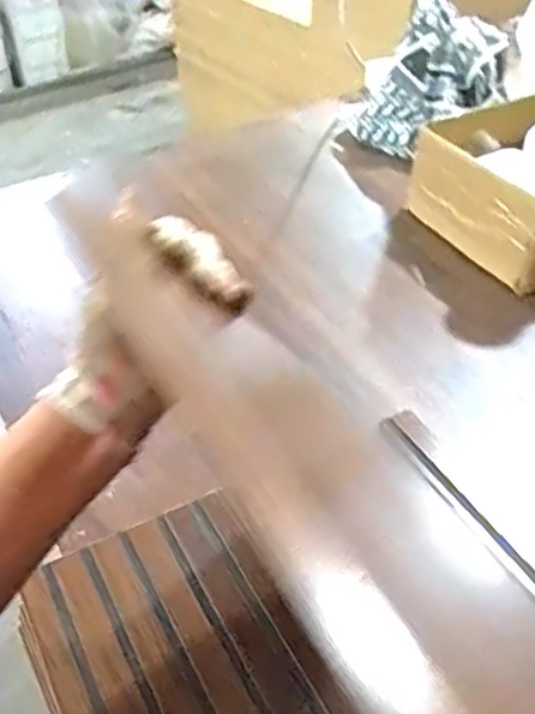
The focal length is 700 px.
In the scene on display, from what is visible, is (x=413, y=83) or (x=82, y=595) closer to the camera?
(x=82, y=595)

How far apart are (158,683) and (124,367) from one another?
0.246 metres

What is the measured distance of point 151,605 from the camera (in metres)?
0.501

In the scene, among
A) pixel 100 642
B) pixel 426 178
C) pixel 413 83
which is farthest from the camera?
pixel 413 83

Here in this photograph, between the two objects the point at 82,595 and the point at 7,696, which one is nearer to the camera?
the point at 82,595

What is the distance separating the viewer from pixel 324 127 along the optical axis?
4.112 ft

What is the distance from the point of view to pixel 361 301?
911mm

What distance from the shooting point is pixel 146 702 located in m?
0.465

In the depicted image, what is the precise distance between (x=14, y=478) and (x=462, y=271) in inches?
28.20

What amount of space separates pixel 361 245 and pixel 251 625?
607 millimetres

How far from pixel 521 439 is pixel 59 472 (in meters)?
0.547

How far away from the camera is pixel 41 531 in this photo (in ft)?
1.169

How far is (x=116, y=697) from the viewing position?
0.458 meters

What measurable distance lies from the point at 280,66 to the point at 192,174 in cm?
108.7

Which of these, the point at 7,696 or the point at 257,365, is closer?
the point at 257,365

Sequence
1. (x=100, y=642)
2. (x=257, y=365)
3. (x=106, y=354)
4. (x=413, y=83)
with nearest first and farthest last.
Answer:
(x=106, y=354)
(x=100, y=642)
(x=257, y=365)
(x=413, y=83)

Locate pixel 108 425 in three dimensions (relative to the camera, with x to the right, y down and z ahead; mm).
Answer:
(-86, 37, 372)

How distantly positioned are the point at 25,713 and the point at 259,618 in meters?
0.964

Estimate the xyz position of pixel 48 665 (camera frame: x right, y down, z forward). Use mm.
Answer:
(-155, 218, 467)

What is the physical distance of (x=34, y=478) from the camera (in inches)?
13.70

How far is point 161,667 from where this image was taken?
1.559 feet

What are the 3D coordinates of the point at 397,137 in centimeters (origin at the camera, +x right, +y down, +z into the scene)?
(19.7, -33.4, 113.9)

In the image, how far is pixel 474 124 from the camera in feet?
3.276
